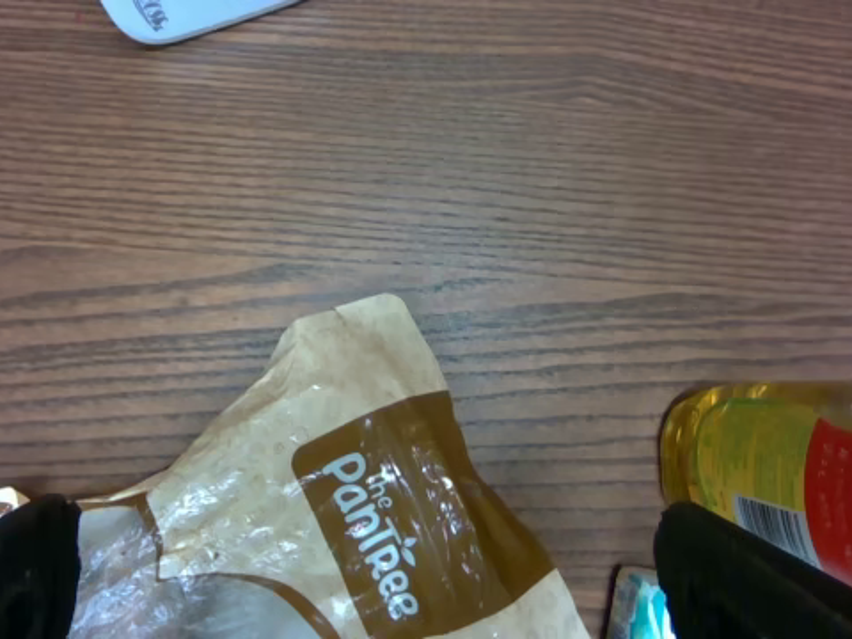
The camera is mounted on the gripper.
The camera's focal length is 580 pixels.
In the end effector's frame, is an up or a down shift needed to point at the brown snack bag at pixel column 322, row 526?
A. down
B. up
A
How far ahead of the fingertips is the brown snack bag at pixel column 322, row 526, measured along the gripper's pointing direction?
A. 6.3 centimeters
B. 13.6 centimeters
A
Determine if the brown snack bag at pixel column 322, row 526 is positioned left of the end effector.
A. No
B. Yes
B
